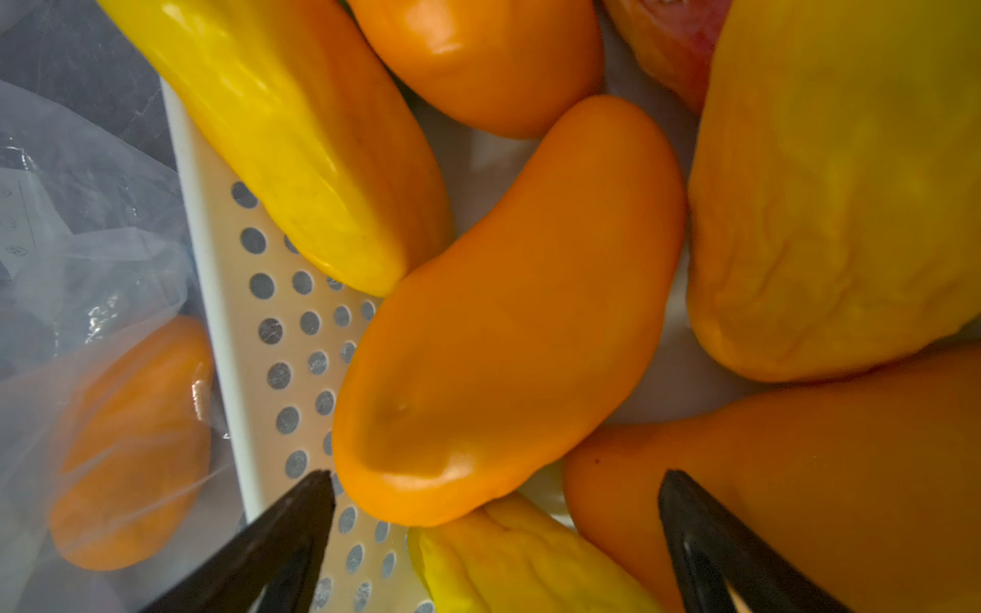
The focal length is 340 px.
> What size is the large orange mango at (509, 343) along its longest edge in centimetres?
Somewhere around 13 centimeters.
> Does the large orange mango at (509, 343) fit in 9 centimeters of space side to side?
yep
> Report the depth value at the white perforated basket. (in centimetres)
Its depth is about 12 centimeters.
